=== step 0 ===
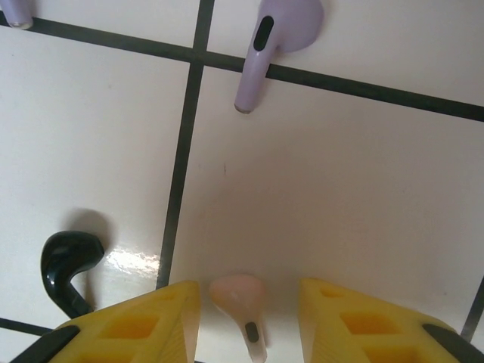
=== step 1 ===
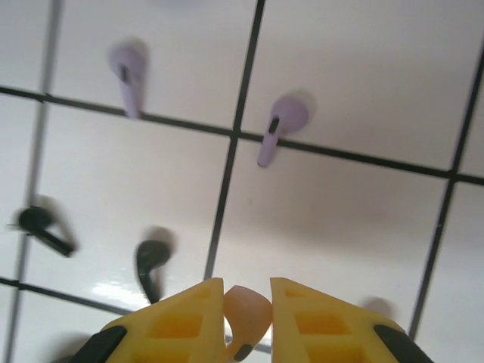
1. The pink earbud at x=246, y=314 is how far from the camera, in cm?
roughly 9.2 cm
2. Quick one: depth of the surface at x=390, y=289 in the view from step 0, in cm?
roughly 9.4 cm
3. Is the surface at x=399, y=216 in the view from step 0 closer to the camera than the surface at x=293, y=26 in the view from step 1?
yes
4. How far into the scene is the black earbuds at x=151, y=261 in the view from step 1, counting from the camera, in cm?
roughly 14.0 cm
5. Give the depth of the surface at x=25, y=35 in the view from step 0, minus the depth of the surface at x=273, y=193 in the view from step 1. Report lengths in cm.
-5.6 cm
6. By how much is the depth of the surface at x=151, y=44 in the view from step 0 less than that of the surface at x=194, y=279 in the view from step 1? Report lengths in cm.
6.4 cm
